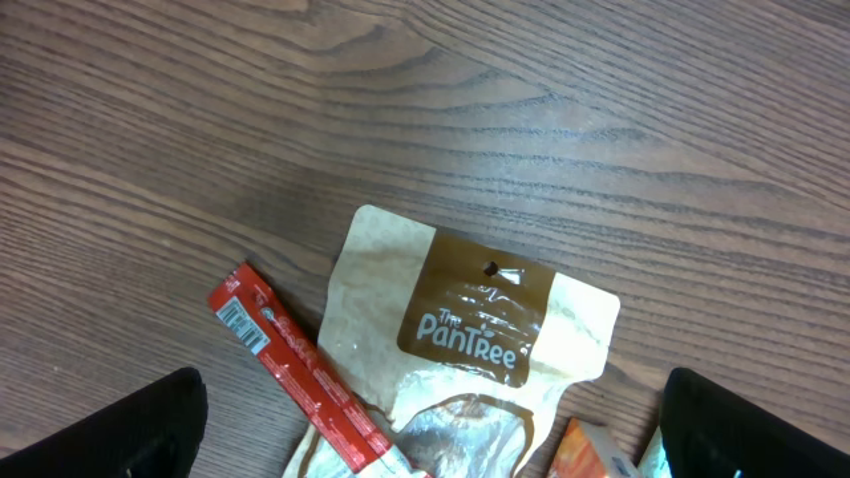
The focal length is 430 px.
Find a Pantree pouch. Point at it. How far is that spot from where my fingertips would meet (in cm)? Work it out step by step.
Where the fingertips would meet: pixel (422, 393), depth ≈ 9.5 cm
Pantree pouch: pixel (461, 333), depth ≈ 21.9 cm
Ahead = object depth - fingertip depth = 21.9 - 9.5 = 12.4 cm
Right of the fingertips ≈ 1.9 cm
Down from the fingertips ≈ 1.4 cm
Distance = sqrt(ahead^2 + right^2 + down^2) = sqrt(12.4^2 + 1.9^2 + 1.4^2) = 12.6 cm
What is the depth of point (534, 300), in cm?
22.6
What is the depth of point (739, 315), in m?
0.246
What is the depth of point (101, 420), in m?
0.070
